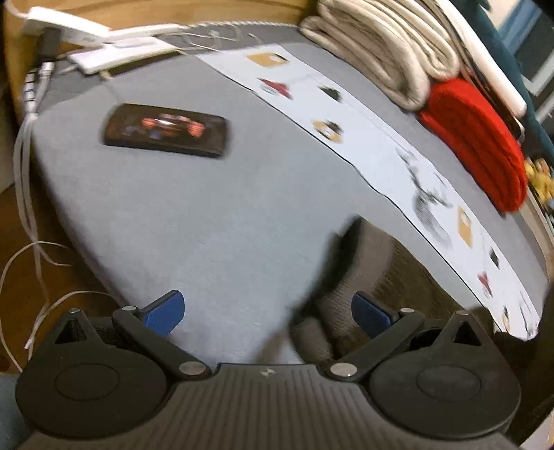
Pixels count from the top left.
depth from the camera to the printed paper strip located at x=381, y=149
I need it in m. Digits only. 0.488
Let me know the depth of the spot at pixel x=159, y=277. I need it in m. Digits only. 0.209
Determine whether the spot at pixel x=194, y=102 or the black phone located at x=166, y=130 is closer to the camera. black phone located at x=166, y=130
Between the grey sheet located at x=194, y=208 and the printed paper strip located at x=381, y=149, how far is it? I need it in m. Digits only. 0.415
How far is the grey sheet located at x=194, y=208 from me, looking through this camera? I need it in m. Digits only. 0.259
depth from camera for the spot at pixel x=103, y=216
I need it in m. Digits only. 0.215
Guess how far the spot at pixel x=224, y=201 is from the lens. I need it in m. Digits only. 0.277
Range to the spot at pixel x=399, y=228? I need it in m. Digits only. 0.373
